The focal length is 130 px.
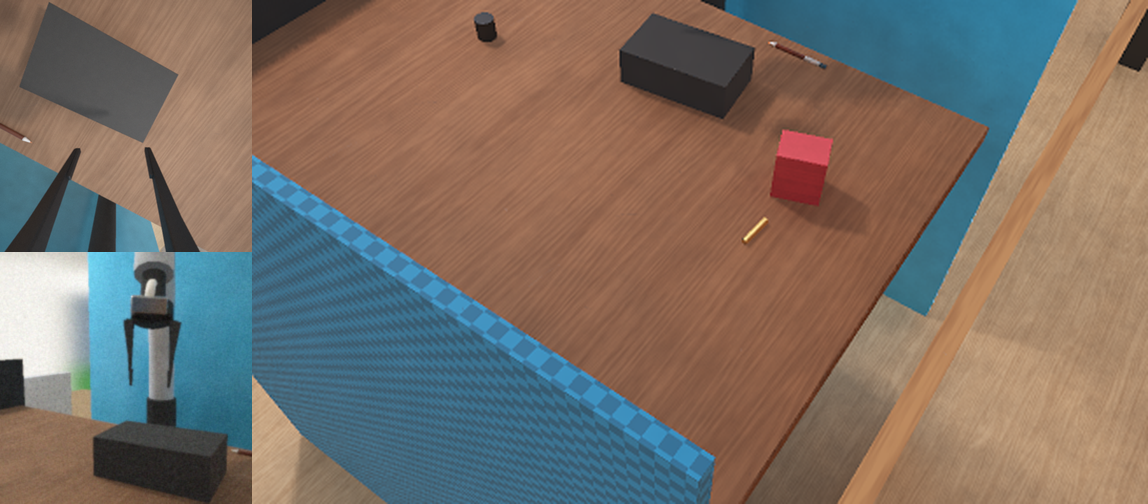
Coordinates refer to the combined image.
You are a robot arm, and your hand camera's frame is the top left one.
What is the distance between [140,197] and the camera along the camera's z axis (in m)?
0.272

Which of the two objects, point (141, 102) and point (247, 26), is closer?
point (141, 102)

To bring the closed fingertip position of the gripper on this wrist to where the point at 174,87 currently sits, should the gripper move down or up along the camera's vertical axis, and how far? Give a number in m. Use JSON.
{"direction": "up", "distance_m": 0.088}

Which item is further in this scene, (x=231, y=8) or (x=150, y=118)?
(x=231, y=8)

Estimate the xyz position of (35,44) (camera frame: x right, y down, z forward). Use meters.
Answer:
(-0.105, -0.095, 0.155)

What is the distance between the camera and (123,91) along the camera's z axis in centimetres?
17.2

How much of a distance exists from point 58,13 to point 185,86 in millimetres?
209

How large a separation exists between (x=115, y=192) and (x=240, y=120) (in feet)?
0.921

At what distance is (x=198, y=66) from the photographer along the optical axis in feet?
0.763

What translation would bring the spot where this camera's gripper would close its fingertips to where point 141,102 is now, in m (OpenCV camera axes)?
(0.032, -0.052, 0.055)

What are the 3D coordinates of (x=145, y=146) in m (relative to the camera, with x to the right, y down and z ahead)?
(0.038, 0.039, 0.253)

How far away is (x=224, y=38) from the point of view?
227 millimetres

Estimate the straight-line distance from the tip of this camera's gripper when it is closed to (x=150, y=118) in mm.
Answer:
82

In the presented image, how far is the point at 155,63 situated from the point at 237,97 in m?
0.187

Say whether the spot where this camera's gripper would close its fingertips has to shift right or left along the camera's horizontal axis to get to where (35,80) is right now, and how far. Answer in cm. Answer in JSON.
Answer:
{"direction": "left", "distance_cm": 9.9}

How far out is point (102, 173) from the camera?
257 millimetres

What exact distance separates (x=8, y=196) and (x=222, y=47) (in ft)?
2.457

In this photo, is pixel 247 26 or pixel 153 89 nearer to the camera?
pixel 153 89

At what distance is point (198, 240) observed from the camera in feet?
0.996

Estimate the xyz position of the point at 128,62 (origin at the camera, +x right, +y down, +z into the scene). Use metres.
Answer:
(0.003, -0.079, 0.166)

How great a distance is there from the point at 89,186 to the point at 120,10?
1.016 feet

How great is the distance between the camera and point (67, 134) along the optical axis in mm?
238

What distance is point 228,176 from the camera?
0.278 meters

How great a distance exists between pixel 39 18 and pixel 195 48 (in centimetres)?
25.4

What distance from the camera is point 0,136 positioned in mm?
231
